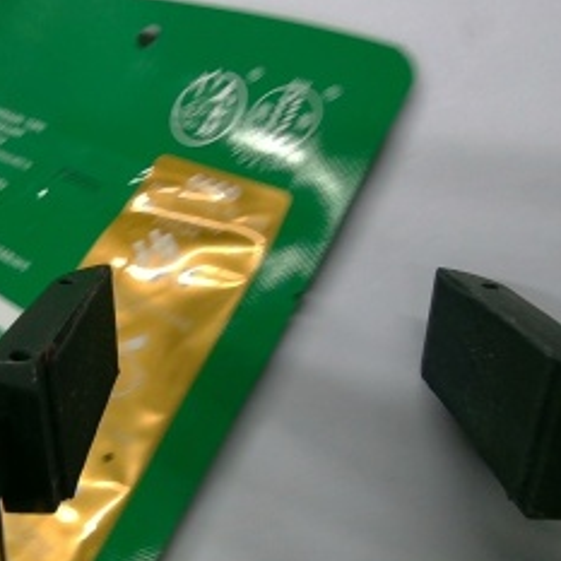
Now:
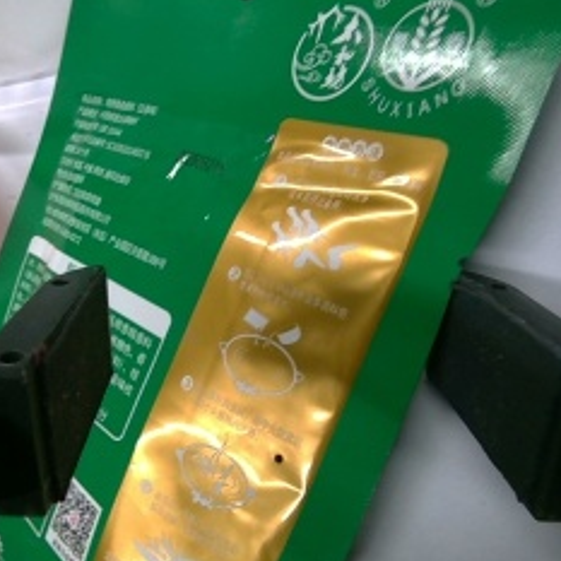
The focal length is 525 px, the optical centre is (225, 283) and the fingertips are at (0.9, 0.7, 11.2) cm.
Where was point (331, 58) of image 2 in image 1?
[206, 112]
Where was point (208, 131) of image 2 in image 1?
[90, 153]
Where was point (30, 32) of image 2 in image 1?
out of view
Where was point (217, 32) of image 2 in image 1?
[112, 71]
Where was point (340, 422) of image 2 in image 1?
[173, 423]
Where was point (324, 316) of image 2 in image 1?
[168, 328]
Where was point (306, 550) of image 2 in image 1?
[125, 546]
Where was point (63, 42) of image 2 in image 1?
out of view
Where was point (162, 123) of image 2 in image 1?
[47, 140]
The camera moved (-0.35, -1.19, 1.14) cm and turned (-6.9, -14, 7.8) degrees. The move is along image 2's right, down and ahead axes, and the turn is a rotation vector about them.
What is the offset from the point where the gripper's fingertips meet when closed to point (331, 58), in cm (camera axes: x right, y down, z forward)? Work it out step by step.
Same point in image 1: (206, 112)
Lens distortion: small
With the camera's turn undone = (206, 112) rotated by (6.9, 14, -7.8) degrees = (308, 31)
Shift in y = 31 - 58 = -27 px
Pixels from centre = 31 - 283 = -252 px
Depth = (focal length · move down - pixels from centre · move ahead) / shift = (525 · (-1.19) - (-252) · 1.14) / (-27) = (-624.75 - (-287.28)) / (-27) = -337.47 / (-27) = 12.5 cm
Right of the camera = (x - centre x) · depth / focal length = (331 - 225) · 12.5 / 525 = 2.5 cm
Down from the camera = (y - centre y) · depth / focal length = (58 - 283) · 12.5 / 525 = -5.4 cm
Offset = (right, down, depth) - fingertips = (2.5, -5.4, 12.5) - (0.9, 0.7, 11.2) = (1.6, -6.1, 1.3) cm
Between the fingers? no
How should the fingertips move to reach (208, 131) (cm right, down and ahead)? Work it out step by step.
Same point in image 1: (90, 153)
Lens distortion: small
With the camera's turn undone = (90, 153) rotated by (6.9, 14, -7.8) degrees = (198, 101)
Shift in y = 101 - 131 = -30 px
Pixels from centre = 101 - 283 = -182 px
Depth = (focal length · move down - pixels from centre · move ahead) / shift = (525 · (-1.19) - (-182) · 1.14) / (-30) = (-624.75 - (-207.48)) / (-30) = -417.27 / (-30) = 13.9 cm
Right of the camera = (x - centre x) · depth / focal length = (208 - 225) · 13.9 / 525 = -0.5 cm
Down from the camera = (y - centre y) · depth / focal length = (131 - 283) · 13.9 / 525 = -4.0 cm
Offset = (right, down, depth) - fingertips = (-0.5, -4.0, 13.9) - (0.9, 0.7, 11.2) = (-1.4, -4.7, 2.7) cm
Between the fingers? no
